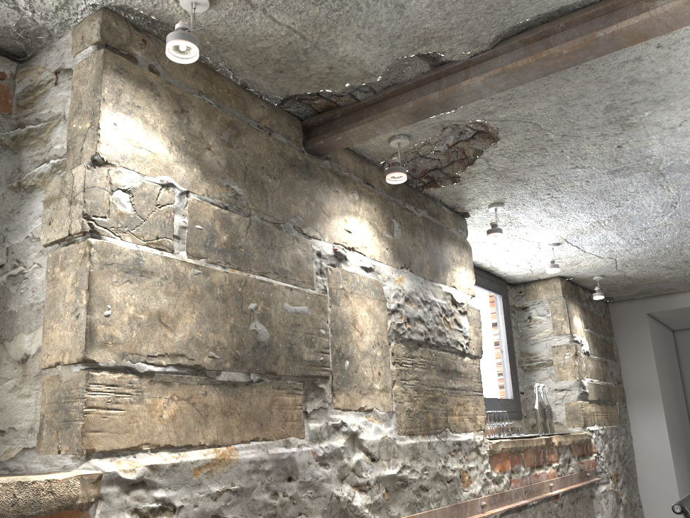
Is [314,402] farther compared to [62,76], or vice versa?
[314,402]

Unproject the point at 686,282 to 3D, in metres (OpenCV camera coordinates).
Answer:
(2.66, 0.18, 4.87)

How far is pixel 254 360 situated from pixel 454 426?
122cm

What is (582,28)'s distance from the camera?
1.67 metres

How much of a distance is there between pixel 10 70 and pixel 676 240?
3.53 meters

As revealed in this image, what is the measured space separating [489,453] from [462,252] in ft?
3.04

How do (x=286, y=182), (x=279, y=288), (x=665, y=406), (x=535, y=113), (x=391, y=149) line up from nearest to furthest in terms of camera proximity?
(x=279, y=288) < (x=286, y=182) < (x=535, y=113) < (x=391, y=149) < (x=665, y=406)

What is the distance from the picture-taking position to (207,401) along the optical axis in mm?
1534

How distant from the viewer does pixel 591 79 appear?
196 cm

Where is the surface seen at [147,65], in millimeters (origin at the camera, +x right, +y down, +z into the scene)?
(-497, -487, 1592)

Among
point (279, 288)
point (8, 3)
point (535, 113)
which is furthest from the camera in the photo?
point (535, 113)

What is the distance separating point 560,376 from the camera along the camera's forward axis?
14.2 feet

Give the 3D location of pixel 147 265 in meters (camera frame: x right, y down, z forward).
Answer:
(-0.46, 0.01, 1.46)

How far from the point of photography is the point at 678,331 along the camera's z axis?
6.38 m

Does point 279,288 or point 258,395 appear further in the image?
point 279,288

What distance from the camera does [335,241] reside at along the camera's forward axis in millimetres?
2136

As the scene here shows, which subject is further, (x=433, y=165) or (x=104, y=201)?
(x=433, y=165)

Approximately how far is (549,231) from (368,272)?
1573 millimetres

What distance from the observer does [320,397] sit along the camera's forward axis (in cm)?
191

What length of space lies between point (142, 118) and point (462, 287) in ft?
5.93

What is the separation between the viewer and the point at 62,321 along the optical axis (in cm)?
135

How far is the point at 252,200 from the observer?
1.82m

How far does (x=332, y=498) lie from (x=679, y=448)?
466cm
